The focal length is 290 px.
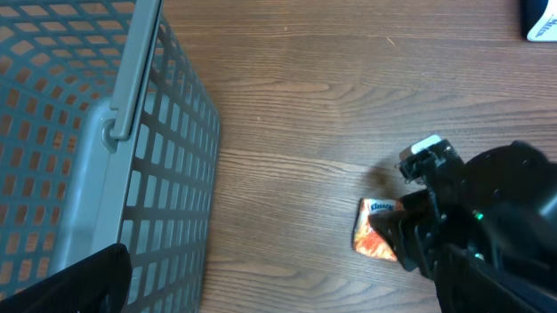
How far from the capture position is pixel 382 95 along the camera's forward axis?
0.443 meters

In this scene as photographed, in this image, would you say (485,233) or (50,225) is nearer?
(485,233)

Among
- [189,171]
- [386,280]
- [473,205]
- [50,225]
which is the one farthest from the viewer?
[50,225]

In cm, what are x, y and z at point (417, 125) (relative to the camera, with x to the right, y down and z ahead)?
(20.5, -4.5, 42.4)

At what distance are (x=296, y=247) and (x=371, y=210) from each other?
118mm

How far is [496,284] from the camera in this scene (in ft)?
0.209

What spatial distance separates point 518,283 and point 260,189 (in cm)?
38.6

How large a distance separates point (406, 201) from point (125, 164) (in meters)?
0.286

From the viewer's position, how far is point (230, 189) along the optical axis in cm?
44.6

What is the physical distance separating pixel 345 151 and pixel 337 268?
167 millimetres

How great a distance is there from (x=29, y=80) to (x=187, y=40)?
0.794ft

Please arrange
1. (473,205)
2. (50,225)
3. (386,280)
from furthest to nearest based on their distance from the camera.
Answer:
(50,225) → (386,280) → (473,205)

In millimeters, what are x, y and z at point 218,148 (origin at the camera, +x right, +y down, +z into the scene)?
(-94, -13, 455)

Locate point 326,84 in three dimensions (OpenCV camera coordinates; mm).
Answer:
(77, -114, 460)

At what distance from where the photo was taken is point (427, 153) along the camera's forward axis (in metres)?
0.286

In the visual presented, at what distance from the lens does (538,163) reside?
0.616 feet

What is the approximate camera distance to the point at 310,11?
49.4 cm

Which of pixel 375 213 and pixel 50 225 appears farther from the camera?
pixel 50 225

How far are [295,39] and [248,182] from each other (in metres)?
0.252

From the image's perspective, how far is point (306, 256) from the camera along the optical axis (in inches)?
16.08

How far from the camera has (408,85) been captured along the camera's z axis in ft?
1.441

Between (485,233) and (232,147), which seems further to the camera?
(232,147)

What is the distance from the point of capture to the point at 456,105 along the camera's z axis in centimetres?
42.2
